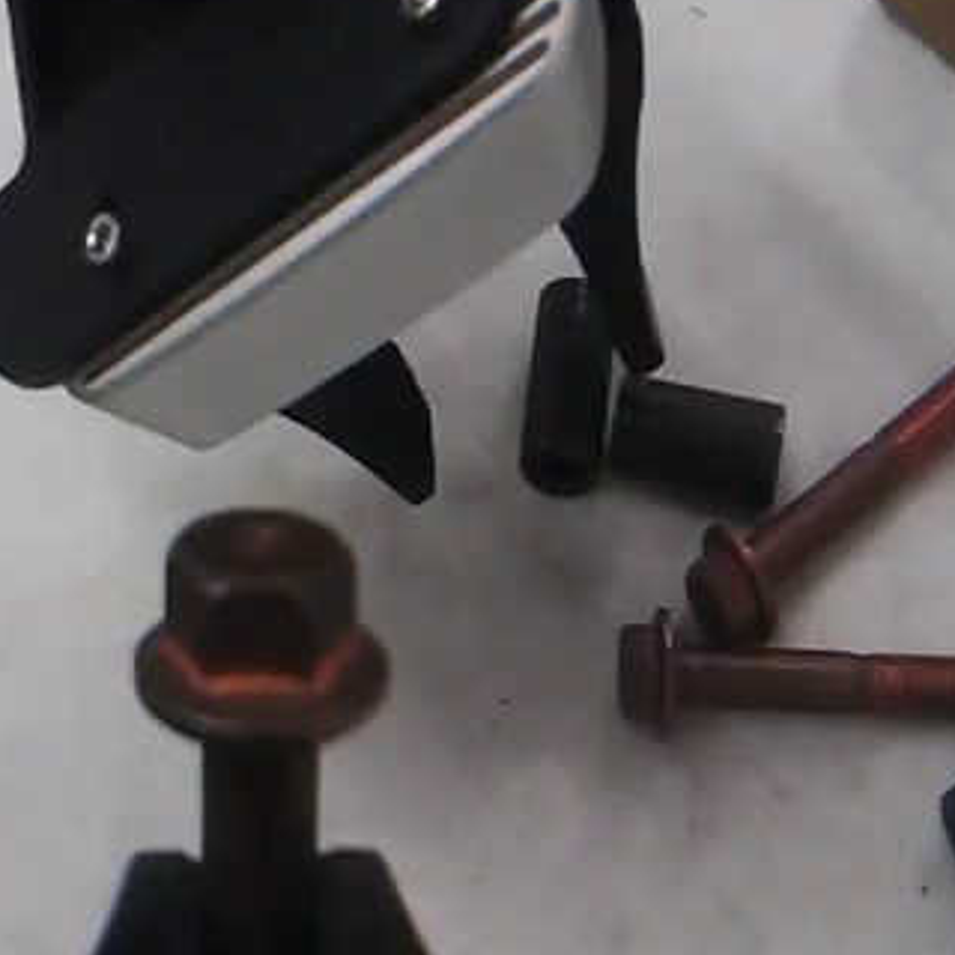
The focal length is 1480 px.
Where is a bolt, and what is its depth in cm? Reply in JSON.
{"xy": [735, 577], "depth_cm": 26.2}
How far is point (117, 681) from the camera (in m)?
0.284
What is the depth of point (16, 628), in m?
0.292
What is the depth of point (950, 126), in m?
0.299
